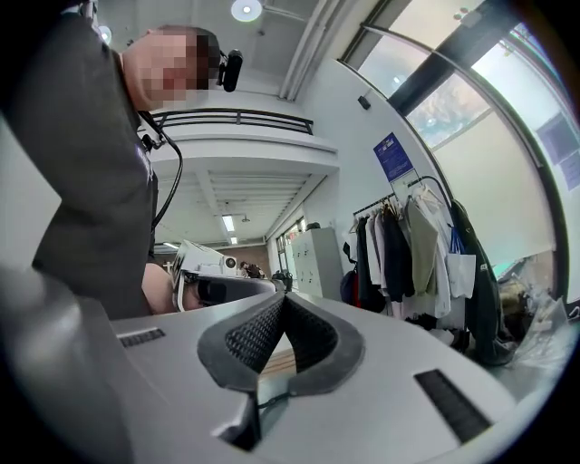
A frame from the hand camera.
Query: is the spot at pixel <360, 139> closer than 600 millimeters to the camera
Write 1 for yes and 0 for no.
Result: 0
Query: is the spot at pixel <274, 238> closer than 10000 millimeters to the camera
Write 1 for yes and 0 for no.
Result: 1
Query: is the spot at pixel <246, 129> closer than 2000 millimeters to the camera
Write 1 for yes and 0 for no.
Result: 1
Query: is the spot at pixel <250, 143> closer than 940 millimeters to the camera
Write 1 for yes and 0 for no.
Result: 0
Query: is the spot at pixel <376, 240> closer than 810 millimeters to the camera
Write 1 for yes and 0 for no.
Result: 0
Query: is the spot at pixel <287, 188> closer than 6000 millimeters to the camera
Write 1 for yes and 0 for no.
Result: 1
